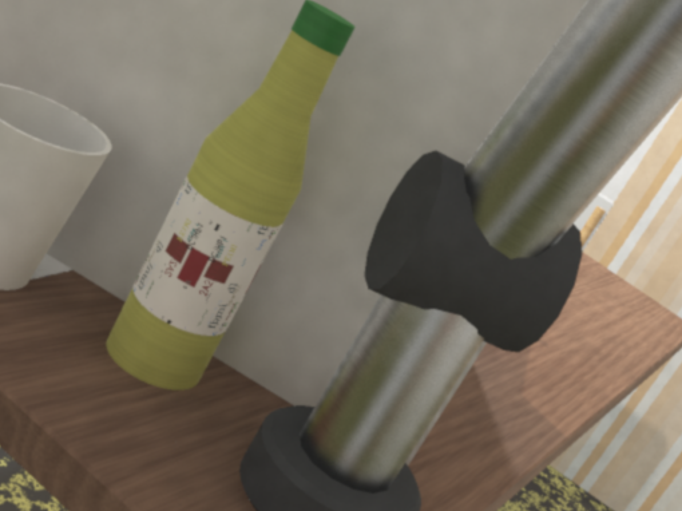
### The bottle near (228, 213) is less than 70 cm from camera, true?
yes

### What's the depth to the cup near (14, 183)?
54.4 cm or so.

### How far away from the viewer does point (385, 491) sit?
Roughly 51.7 cm from the viewpoint.

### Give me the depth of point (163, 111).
Point (163, 111) sits about 61.1 cm away.

